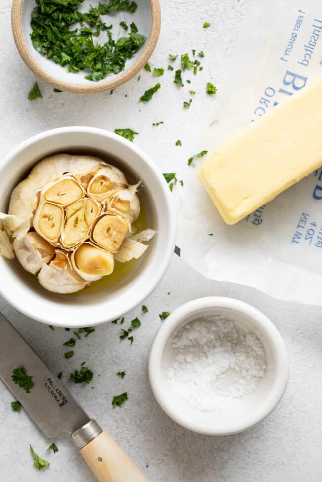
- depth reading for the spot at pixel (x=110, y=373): 39 cm
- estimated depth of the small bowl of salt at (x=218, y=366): 39 cm
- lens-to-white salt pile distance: 39 cm
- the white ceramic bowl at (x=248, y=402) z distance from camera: 38 cm
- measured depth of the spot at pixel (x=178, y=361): 38 cm
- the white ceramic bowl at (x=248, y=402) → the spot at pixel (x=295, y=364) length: 3 cm
